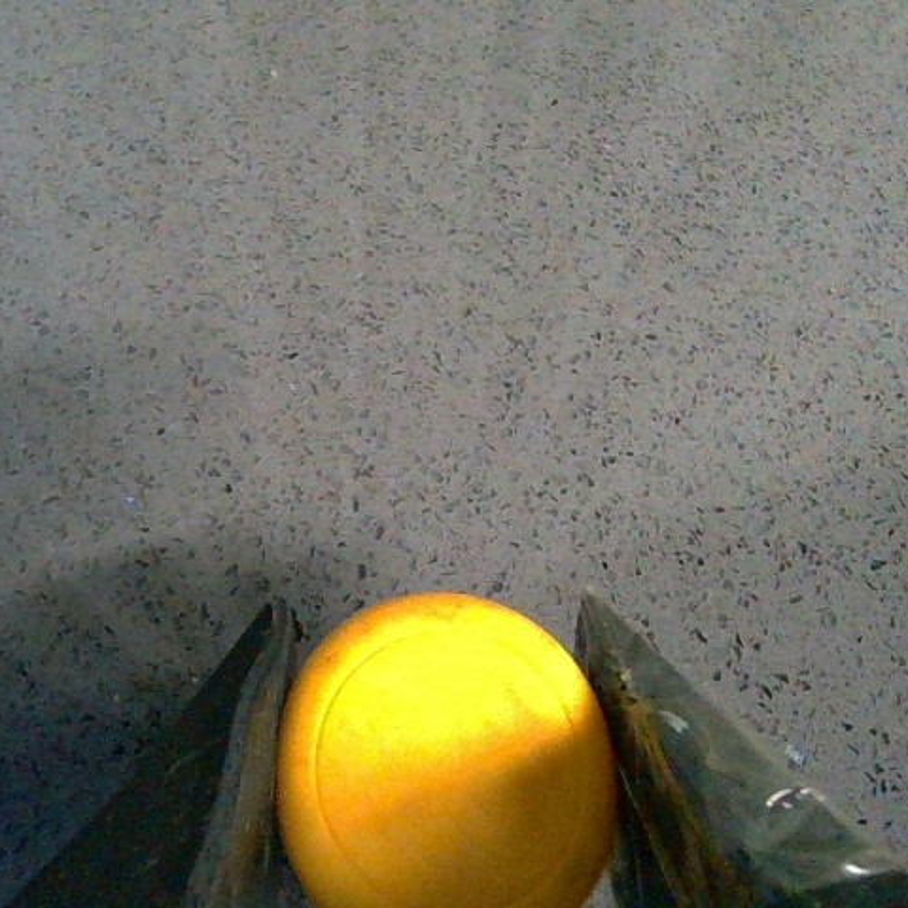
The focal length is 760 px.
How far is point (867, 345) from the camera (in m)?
0.200
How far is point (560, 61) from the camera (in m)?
0.262
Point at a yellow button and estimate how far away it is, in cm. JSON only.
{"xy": [447, 757], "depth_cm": 7.7}
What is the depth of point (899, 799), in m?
0.142
